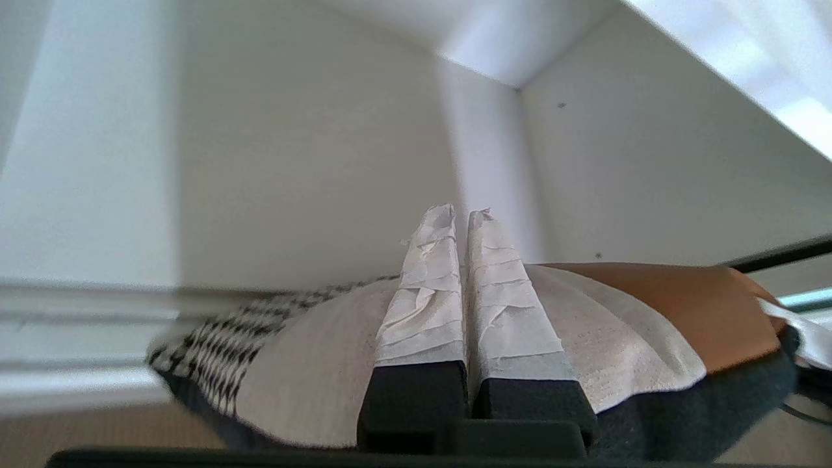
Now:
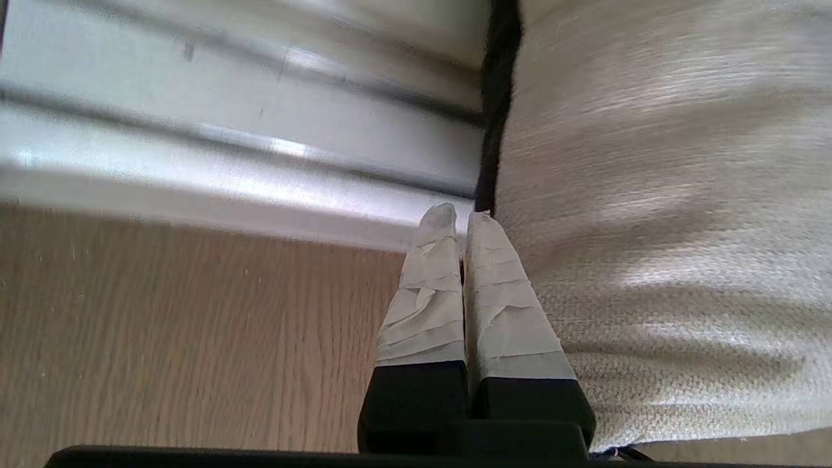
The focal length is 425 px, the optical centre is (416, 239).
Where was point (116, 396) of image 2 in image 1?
out of view
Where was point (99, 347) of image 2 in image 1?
out of view
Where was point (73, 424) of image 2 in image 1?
out of view
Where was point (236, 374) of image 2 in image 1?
out of view
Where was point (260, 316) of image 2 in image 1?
out of view
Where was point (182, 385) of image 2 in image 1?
out of view
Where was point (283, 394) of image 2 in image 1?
out of view
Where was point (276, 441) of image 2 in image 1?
out of view
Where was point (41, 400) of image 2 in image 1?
out of view
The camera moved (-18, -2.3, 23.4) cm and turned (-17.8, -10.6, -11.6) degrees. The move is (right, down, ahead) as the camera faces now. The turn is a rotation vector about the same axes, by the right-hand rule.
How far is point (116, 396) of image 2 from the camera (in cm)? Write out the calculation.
Same point in image 1: out of view, so can't triangulate
Estimated depth ≈ 19.8 cm
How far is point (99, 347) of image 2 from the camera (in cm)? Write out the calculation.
Same point in image 1: out of view, so can't triangulate
Estimated depth ≈ 19.4 cm
